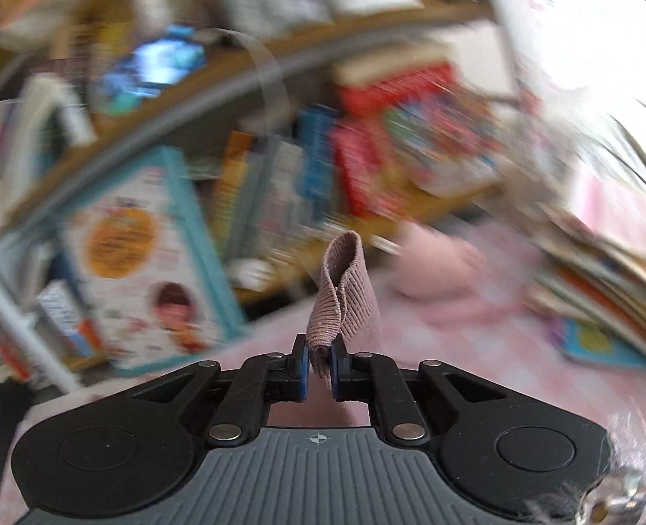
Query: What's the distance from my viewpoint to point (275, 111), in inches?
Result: Looks like 17.0in.
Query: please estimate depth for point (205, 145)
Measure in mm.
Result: 452mm.
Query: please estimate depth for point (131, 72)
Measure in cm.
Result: The camera is 28.3cm from point (131, 72).
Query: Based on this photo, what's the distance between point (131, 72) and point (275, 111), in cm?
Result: That's roughly 22.5cm.
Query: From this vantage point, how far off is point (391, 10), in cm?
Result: It's 28.1cm away.
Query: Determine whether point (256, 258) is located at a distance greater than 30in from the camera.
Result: nope
